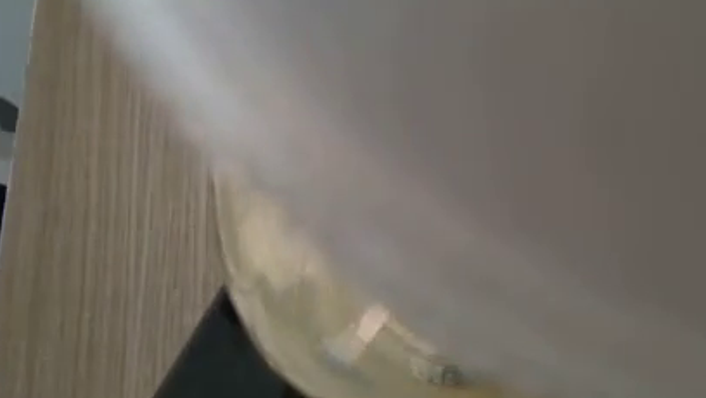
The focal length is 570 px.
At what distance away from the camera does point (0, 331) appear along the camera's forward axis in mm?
267

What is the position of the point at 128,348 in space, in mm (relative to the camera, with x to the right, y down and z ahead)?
(-99, 67, 271)

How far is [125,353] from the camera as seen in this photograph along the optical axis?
0.270 meters

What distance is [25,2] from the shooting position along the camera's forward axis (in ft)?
3.691

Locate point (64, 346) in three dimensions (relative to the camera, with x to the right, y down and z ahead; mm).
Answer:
(-125, 65, 268)

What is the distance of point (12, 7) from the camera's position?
44.47 inches

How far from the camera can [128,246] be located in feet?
0.937

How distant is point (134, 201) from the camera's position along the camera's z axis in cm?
29.3

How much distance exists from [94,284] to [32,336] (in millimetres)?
31

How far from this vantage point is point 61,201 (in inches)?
11.33

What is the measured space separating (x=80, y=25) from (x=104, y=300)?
0.493 feet

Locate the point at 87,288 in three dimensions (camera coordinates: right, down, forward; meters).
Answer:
(-0.120, 0.040, 0.277)

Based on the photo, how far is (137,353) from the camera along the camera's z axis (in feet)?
0.889

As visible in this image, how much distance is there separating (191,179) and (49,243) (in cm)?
6.8

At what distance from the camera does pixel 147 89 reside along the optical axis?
0.312 m
